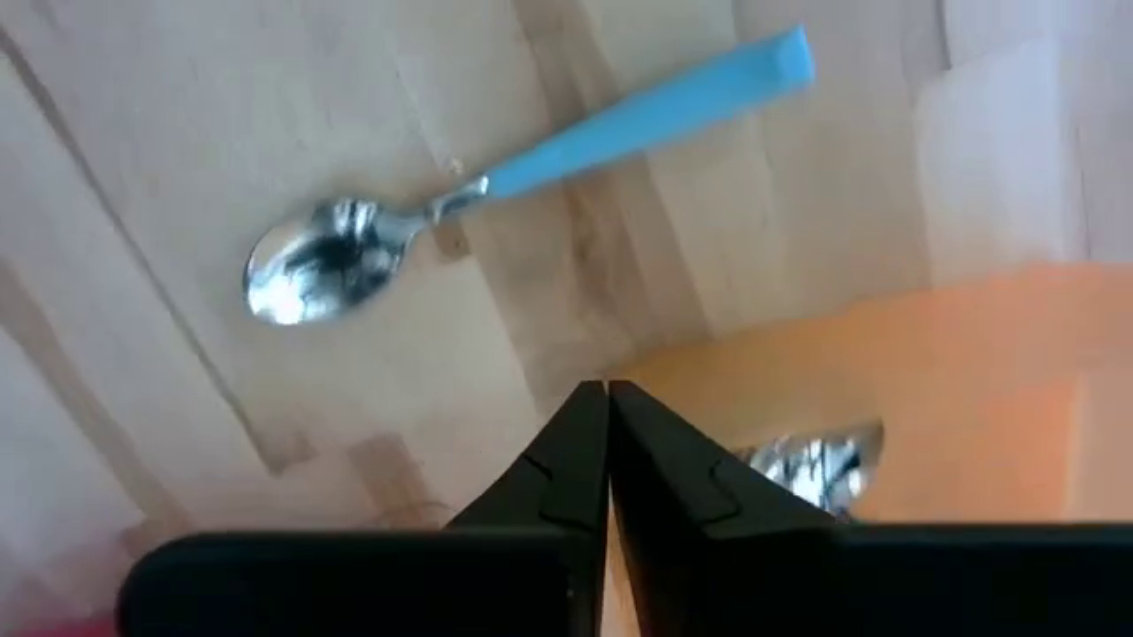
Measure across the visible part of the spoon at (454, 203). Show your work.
Actual size ≈ 16.6 cm
Edges: (244, 298), (806, 46)
Size in the image = √((806 − 244)² + (298 − 46)²) = 616 px
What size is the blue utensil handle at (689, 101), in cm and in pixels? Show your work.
Actual size ≈ 8.8 cm
Edges: (490, 185), (808, 51)
Size in the image = √((808 − 490)² + (185 − 51)²) = 345 px
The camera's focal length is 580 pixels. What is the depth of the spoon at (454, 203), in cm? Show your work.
Depth = focal length × actual size / size in the image = 580 × 16.6 / 616 = 15.6 cm
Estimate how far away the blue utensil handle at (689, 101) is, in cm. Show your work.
Depth = focal length × actual size / size in the image = 580 × 8.8 / 345 = 14.8 cm
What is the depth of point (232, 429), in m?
0.178
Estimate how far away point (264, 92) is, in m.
0.149
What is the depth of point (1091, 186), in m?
0.178
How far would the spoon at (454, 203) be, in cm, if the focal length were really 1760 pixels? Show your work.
Depth = focal length × actual size / size in the image = 1760 × 16.6 / 616 = 47.4 cm
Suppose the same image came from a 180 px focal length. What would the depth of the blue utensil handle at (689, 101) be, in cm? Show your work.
Depth = focal length × actual size / size in the image = 180 × 8.8 / 345 = 4.6 cm
